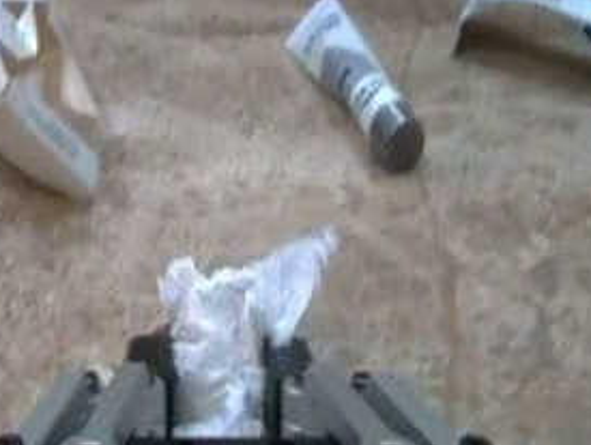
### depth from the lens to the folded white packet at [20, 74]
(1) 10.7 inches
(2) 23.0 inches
1

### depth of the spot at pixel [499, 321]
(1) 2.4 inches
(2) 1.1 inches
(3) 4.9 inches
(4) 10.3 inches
4

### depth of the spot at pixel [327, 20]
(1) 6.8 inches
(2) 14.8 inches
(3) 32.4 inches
2

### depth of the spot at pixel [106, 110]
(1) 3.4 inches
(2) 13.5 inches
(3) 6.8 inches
2

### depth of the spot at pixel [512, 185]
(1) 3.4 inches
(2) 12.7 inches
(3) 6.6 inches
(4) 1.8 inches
2

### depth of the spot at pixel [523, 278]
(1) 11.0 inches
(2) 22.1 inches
1

